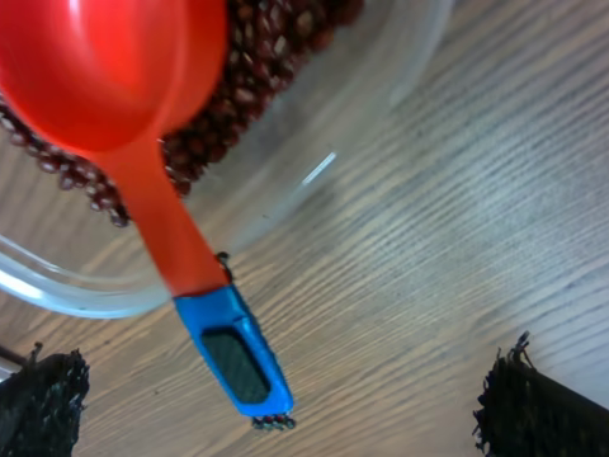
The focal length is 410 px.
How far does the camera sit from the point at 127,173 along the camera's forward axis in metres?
0.102

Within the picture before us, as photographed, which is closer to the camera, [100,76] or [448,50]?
[100,76]

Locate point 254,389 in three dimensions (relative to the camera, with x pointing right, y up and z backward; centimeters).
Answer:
(-1.5, -4.7, -12.0)

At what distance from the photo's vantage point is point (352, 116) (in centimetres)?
16.5

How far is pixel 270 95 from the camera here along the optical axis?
13.6 centimetres

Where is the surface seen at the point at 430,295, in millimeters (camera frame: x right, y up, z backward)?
(66, -35, -219)

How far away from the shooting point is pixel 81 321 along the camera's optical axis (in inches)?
9.83

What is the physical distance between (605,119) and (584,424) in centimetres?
13.8

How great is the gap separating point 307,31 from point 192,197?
102 mm

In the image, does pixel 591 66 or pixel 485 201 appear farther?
pixel 485 201

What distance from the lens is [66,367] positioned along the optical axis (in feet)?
0.282

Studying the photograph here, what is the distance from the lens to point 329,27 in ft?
0.377

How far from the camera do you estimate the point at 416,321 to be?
232mm

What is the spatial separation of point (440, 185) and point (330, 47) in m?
0.076

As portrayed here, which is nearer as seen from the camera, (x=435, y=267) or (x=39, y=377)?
(x=39, y=377)

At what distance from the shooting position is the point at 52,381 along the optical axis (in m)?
0.080

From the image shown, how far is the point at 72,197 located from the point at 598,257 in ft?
0.833

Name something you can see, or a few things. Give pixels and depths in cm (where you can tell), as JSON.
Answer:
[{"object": "clear tub", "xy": [306, 179]}, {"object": "red scoop", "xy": [104, 64], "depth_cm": 10.6}]
